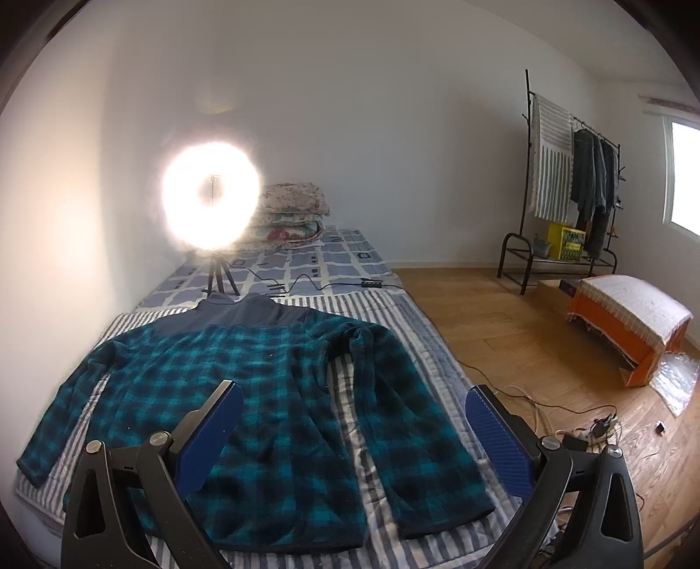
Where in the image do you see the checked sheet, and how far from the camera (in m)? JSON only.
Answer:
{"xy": [324, 262], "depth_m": 1.142}

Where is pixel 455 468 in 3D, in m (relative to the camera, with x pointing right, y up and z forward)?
(0.146, -0.232, 0.312)

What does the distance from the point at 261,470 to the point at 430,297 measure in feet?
4.520

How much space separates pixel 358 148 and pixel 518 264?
1662mm

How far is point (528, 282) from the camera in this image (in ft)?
5.764

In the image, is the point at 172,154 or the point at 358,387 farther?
the point at 172,154

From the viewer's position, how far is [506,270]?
2063 mm

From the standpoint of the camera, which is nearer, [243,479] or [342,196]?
[243,479]

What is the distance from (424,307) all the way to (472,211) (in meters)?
1.147

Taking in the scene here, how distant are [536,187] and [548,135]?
512mm

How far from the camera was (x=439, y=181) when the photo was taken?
72.33 inches

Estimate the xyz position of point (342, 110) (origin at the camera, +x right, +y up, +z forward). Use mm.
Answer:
(-67, 1311, 1503)

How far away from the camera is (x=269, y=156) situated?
155.0 cm

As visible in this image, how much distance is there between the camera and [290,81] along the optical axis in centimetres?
132.9

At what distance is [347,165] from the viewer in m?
1.685

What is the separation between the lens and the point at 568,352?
1.064 metres

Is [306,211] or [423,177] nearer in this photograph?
[306,211]

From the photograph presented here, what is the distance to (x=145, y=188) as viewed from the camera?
903mm
